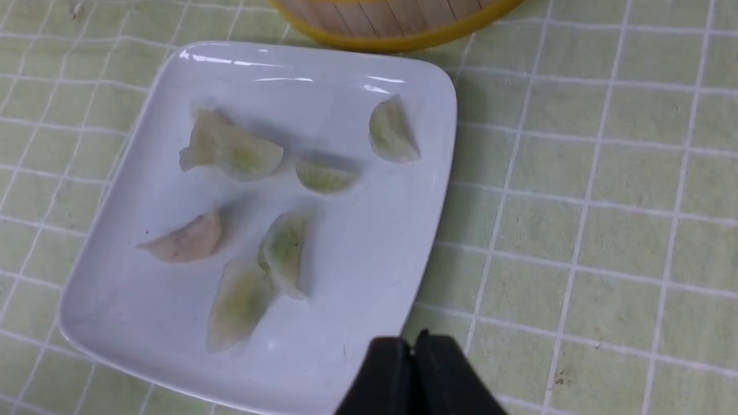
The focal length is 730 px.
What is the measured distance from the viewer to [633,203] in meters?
0.400

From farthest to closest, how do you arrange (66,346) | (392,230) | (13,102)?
(13,102) > (66,346) > (392,230)

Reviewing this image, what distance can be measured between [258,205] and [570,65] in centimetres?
21.7

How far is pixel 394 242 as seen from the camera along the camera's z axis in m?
0.439

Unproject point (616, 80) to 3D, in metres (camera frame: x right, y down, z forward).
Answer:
(0.146, -0.075, 0.432)

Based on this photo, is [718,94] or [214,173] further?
[214,173]

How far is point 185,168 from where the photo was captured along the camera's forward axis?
0.499 m

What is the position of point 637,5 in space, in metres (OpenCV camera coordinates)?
(0.164, -0.124, 0.446)

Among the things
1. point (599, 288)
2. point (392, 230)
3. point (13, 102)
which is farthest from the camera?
point (13, 102)

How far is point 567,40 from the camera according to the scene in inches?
17.88

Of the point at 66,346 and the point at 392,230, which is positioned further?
the point at 66,346

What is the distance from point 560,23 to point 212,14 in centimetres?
27.1

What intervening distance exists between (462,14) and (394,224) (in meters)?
0.143

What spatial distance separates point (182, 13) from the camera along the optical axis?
0.588 metres

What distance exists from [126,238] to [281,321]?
139 millimetres

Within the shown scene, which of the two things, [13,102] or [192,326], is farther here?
[13,102]

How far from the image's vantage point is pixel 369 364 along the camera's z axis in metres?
0.105

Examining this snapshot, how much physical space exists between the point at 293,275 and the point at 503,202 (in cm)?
13.3

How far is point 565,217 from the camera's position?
41.1cm

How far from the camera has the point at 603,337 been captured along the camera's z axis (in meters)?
0.379

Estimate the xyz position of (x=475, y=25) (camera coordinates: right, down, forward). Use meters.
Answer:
(0.070, -0.119, 0.477)

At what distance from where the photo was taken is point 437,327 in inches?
16.29

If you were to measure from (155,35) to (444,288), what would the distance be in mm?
327
